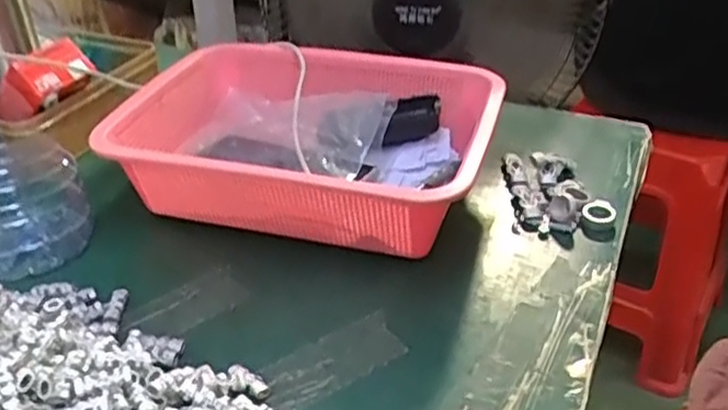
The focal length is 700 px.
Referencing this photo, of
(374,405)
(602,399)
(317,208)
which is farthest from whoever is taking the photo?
(602,399)

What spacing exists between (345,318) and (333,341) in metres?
0.02

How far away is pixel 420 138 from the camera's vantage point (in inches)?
24.11

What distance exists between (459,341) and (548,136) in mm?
314

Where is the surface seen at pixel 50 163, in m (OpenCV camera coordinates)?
(-0.245, -0.032, 0.550)

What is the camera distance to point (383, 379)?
17.47 inches

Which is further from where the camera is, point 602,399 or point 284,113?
point 602,399

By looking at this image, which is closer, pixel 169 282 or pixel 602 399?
pixel 169 282

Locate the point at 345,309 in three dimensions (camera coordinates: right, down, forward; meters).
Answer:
(-0.013, 0.073, 0.491)

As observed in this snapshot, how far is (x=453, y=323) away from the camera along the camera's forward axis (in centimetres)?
47.9

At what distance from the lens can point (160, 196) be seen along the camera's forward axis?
555 mm

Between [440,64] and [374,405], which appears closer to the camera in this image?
[374,405]

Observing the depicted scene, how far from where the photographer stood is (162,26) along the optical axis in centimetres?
204.9

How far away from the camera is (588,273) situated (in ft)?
1.71

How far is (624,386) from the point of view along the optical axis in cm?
133.5

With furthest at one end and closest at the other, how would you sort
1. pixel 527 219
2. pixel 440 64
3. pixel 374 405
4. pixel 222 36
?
1. pixel 222 36
2. pixel 440 64
3. pixel 527 219
4. pixel 374 405

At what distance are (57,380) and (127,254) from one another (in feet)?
0.56

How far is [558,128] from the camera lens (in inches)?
27.05

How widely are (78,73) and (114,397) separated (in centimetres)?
34.8

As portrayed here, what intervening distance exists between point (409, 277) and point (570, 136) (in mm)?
272

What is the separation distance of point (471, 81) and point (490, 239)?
143 mm

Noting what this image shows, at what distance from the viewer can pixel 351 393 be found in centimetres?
43.4

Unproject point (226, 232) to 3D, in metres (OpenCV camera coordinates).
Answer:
(-0.110, 0.022, 0.564)
